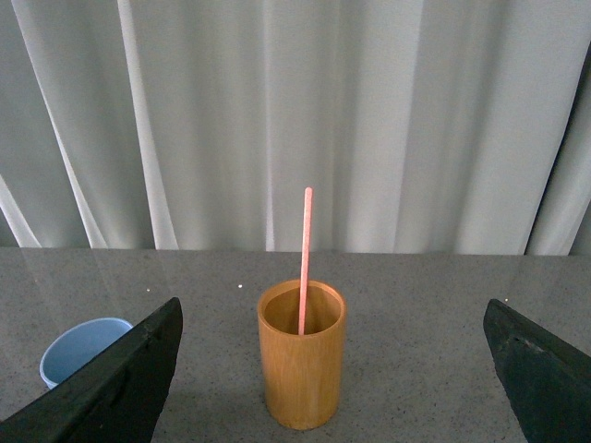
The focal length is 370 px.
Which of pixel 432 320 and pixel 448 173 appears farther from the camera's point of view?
pixel 448 173

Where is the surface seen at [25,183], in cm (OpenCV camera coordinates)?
(-46.9, -7.4, 63.0)

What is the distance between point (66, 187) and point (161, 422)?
46.5 centimetres

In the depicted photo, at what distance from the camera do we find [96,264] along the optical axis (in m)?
0.627

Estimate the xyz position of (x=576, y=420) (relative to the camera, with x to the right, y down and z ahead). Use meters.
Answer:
(0.055, 0.038, 0.071)

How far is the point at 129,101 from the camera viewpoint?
0.565 m

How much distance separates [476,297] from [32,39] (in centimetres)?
70.5

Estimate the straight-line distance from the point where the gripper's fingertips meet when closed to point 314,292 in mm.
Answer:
273

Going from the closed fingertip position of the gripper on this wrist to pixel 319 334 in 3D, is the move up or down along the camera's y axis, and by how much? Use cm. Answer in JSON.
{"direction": "down", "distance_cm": 6.8}

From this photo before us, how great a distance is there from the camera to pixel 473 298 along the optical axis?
545 millimetres

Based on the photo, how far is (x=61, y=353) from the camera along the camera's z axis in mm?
341

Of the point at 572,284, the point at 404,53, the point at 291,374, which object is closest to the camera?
the point at 291,374

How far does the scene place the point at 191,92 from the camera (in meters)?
0.530

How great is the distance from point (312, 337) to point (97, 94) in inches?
19.09

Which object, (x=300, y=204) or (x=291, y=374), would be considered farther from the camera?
(x=300, y=204)

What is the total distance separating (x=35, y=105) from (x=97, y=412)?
65.5cm

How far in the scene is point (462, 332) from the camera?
19.06 inches

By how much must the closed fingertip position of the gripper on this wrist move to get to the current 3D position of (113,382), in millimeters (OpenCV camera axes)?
(-42, 7, -32)

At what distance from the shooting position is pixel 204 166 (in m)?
0.597

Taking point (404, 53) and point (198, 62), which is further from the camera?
point (198, 62)

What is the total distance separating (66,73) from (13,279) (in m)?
0.344

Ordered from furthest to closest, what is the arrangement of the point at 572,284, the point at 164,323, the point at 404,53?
the point at 572,284 > the point at 404,53 > the point at 164,323

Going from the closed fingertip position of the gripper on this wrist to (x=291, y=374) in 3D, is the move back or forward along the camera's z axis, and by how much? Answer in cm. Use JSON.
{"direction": "forward", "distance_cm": 22.4}

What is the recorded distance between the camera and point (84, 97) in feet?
1.745

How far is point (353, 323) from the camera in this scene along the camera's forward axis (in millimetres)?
500

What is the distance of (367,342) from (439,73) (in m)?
0.372

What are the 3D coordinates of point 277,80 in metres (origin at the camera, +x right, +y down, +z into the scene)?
(-0.026, -0.198, 0.499)
